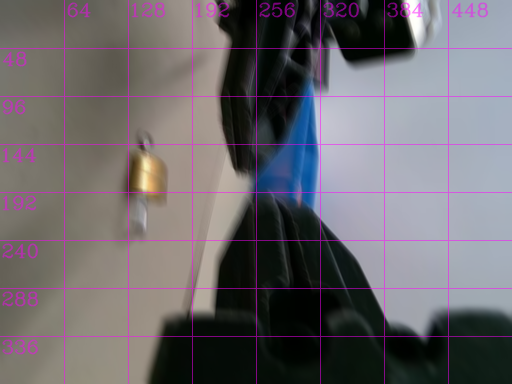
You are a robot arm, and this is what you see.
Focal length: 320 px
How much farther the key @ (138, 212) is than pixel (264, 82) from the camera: 0.09 m.
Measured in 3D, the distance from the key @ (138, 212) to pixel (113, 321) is 0.07 m.
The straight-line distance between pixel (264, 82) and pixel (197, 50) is 0.21 m.
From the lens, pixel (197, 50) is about 0.29 m away.
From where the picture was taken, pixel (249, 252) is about 0.07 m away.
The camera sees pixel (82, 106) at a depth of 0.16 m.
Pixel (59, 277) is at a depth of 0.15 m.
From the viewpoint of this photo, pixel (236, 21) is 0.12 m away.
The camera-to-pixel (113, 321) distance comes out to 0.19 m.
